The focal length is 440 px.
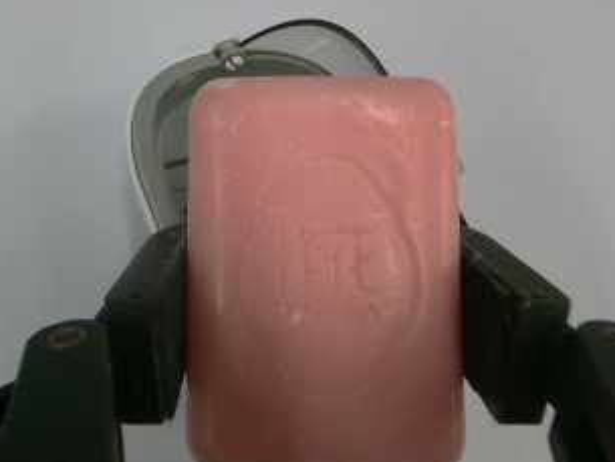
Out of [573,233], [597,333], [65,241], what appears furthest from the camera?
[573,233]

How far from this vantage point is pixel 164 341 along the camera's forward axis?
0.067 metres

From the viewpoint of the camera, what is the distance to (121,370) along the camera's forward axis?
65 millimetres

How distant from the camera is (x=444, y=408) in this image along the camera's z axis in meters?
0.077

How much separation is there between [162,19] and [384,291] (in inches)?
7.26

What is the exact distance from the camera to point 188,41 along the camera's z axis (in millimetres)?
199

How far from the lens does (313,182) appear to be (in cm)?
7.6

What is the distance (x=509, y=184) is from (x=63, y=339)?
0.635ft

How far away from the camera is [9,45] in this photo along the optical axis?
0.612 feet

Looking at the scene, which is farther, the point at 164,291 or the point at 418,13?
the point at 418,13

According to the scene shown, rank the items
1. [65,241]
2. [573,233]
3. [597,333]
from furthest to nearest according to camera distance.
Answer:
1. [573,233]
2. [65,241]
3. [597,333]

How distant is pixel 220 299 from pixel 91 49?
0.559 ft

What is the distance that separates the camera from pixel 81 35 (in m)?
0.193

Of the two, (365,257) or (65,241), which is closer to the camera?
(365,257)

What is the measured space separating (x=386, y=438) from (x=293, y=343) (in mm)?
23

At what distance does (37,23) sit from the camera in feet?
0.627

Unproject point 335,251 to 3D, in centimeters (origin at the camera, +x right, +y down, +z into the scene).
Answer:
(0.5, 0.3, 7.5)

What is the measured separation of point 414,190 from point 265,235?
0.027 m

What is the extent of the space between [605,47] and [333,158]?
0.744 ft

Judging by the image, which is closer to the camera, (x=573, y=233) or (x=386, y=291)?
(x=386, y=291)

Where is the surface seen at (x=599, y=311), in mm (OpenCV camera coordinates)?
(124, 34, 194)

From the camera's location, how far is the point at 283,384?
0.245 ft

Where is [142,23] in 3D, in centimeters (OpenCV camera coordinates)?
(-7.7, -9.6, 19.8)
